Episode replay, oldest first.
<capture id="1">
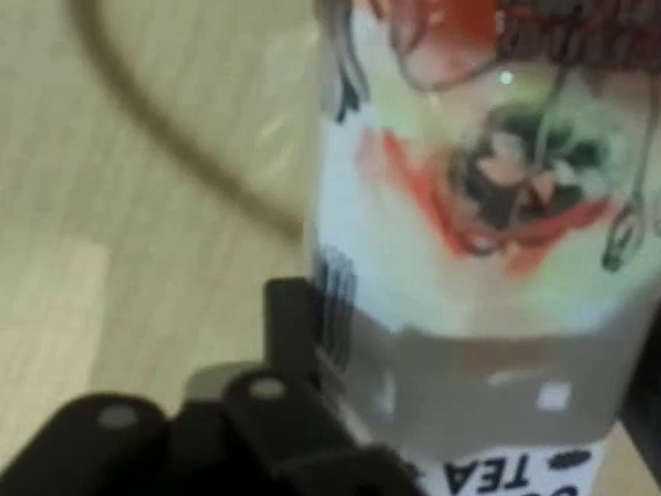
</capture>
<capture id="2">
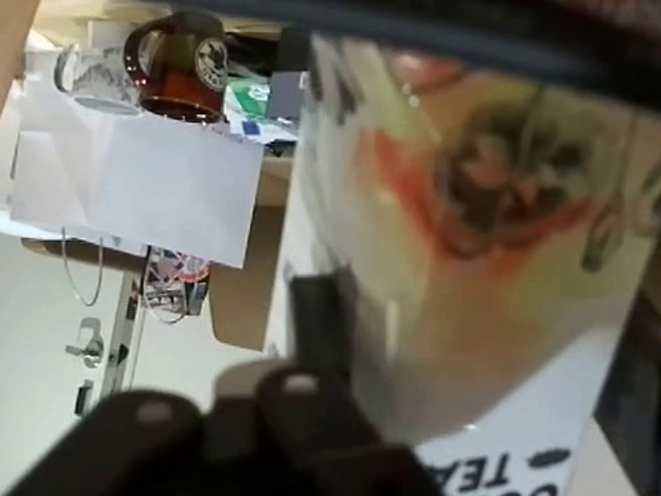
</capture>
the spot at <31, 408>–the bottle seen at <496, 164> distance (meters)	3.984
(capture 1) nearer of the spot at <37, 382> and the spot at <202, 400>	spot at <202, 400>
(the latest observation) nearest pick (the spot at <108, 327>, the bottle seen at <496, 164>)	bottle seen at <496, 164>
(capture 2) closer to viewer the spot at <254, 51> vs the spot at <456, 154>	spot at <456, 154>
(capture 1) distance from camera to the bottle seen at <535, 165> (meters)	0.129
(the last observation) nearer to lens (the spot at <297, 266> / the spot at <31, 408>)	spot at <297, 266>
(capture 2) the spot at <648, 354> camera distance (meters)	0.147
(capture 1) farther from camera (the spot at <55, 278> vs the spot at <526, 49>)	spot at <55, 278>
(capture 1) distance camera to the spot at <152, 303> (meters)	0.213
